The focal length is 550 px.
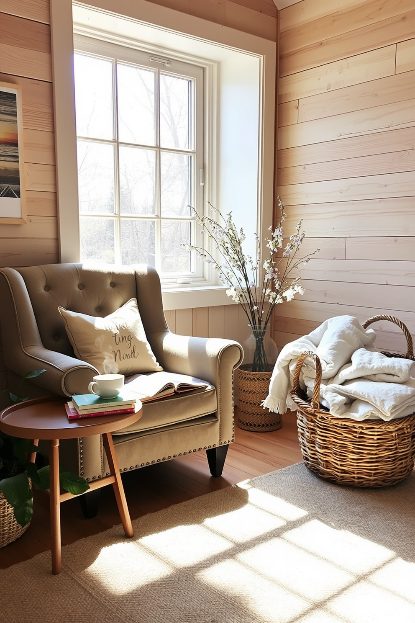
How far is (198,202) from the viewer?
11.3 ft

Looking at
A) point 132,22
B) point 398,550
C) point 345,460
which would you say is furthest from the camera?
point 132,22

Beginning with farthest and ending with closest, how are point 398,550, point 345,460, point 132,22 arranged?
point 132,22 > point 345,460 > point 398,550

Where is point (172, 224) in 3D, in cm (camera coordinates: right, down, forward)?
(-21, -52, 333)

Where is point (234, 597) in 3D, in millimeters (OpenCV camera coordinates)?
(79, 821, 1595)

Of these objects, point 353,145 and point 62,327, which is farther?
point 353,145

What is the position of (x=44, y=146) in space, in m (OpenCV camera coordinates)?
(-0.73, -0.74, 2.49)

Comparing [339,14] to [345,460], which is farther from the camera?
[339,14]

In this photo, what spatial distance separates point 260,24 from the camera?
327 centimetres

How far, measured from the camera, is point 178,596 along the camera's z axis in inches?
63.0

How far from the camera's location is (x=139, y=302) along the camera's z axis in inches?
106

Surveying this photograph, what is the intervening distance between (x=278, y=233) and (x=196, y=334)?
758 mm

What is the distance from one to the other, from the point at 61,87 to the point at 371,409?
1.93 meters

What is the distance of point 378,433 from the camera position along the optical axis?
219 centimetres

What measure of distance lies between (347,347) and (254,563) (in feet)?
3.45

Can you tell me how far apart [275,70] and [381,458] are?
7.67 ft

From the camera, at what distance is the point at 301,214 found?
330 centimetres

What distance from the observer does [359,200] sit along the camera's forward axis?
2941mm

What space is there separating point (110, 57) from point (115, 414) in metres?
2.07

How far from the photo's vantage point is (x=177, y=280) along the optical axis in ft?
10.9

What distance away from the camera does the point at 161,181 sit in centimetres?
326

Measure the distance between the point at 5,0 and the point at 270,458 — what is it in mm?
2330

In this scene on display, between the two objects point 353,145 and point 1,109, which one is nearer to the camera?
point 1,109
